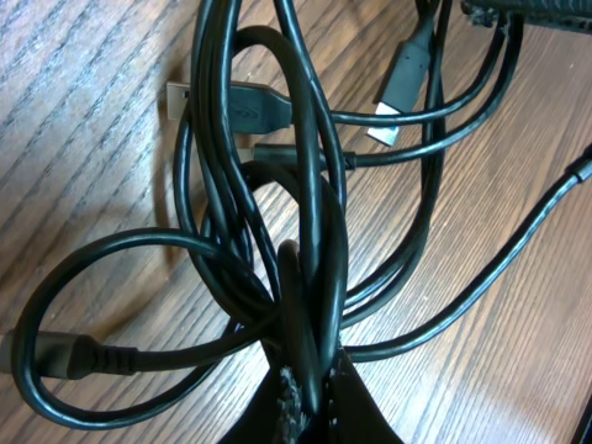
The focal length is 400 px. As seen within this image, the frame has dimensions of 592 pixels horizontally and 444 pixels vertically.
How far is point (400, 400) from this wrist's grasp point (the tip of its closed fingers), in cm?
14.6

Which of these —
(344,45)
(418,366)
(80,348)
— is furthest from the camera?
(418,366)

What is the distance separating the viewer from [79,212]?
136 millimetres

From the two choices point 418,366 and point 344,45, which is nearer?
point 344,45

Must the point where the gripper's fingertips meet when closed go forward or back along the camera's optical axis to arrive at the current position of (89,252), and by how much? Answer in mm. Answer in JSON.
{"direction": "forward", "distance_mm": 26}

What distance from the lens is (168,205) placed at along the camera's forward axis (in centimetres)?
14.9

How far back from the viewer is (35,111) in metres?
0.128

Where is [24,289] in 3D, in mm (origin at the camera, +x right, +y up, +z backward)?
(-86, -21, -131)

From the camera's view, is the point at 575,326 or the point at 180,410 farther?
the point at 575,326

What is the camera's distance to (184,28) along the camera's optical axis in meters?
0.146

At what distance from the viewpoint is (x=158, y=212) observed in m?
0.148

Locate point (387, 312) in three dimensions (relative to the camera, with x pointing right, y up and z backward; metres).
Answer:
(0.048, -0.047, -0.205)

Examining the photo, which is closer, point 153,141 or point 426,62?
point 153,141

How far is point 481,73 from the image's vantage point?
7.52 inches

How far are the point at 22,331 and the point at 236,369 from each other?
0.080m

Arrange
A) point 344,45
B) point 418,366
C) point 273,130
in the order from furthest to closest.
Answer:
point 418,366, point 344,45, point 273,130

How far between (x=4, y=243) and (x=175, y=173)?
5.5 centimetres

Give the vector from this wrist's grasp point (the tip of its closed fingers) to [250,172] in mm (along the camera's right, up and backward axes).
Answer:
(-19, 49, -30)

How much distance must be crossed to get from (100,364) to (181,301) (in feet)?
0.119

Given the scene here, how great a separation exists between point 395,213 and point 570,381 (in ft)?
0.785

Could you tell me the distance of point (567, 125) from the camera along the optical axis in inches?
10.52

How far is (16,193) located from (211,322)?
3.11 inches

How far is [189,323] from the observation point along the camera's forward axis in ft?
0.515

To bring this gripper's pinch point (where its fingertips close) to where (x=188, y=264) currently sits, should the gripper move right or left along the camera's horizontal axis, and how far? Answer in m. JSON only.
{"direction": "left", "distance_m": 0.046}

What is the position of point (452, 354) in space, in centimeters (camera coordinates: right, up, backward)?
(9.3, -7.9, -23.3)

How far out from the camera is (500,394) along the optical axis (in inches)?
10.24

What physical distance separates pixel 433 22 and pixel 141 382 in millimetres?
205
